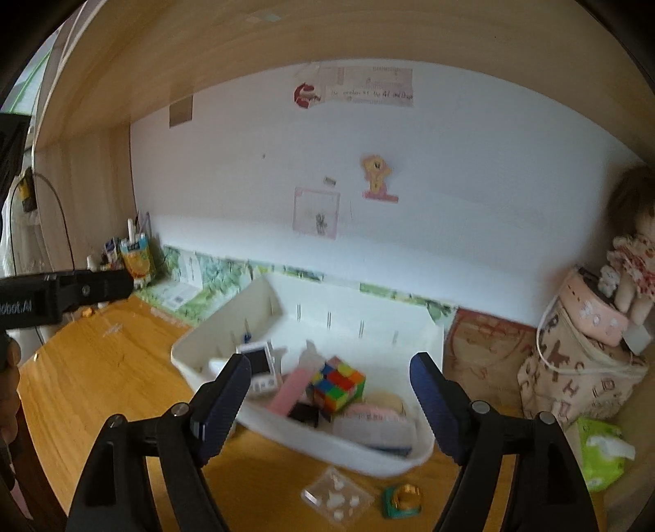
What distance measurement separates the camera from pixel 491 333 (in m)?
0.350

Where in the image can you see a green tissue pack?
[602, 450]

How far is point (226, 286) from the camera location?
1.681 feet

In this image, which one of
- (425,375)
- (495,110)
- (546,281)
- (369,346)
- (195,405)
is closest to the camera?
(195,405)

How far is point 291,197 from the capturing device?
1.209 ft

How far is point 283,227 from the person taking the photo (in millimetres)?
399

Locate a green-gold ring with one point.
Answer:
(403, 499)

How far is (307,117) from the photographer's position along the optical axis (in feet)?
0.978

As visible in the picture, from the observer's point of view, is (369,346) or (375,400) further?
(369,346)

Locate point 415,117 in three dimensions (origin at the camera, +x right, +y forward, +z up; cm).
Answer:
(10.6, 25.2, 21.8)

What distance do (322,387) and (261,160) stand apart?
1.128 feet

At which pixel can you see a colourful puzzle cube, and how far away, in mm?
(338,381), 290 mm

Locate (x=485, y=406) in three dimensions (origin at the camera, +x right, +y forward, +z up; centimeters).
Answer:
(5.2, 6.8, -4.0)

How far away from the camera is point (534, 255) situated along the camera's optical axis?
271 mm

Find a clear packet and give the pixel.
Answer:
(338, 493)

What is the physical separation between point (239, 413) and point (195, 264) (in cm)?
39.6

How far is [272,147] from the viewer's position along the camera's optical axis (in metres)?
0.337

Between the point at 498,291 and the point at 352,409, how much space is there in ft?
0.872

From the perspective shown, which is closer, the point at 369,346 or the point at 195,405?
the point at 195,405

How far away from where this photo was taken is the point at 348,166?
0.316 meters

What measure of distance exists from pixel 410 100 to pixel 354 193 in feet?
0.507
